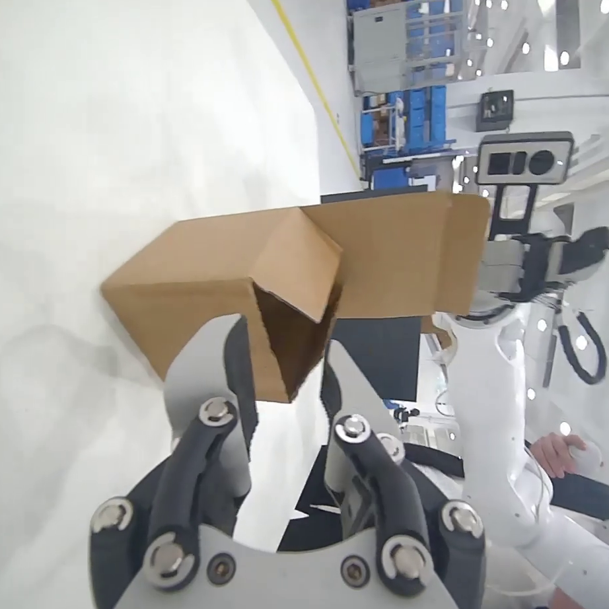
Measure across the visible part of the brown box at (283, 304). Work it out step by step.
Actual size ≈ 19.7 cm
Endpoints: (122, 324), (475, 282)
Size in the image = √((475 − 122)² + (324 − 282)²) = 355 px
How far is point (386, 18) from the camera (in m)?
4.253
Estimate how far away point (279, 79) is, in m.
0.354
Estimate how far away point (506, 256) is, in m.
0.218
